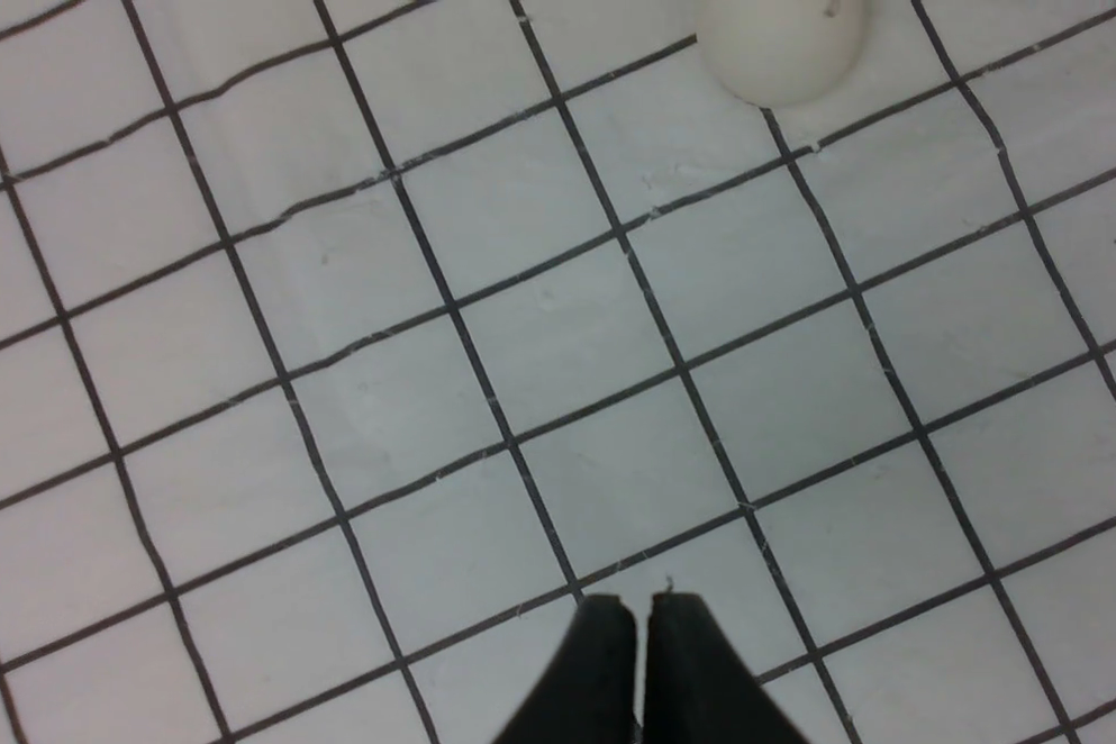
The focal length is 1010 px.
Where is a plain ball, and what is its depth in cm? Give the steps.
Location: (776, 43)
Edges: (702, 53), (858, 53)
Size in pixels = 858 − 702 = 156 px
Actual size ≈ 4.0 cm
Depth = focal length × actual size ÷ size in pixels = 1010 × 4.0 ÷ 156 = 25.9 cm
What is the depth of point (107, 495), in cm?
26.9
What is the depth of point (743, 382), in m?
0.26
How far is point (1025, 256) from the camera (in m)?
0.27
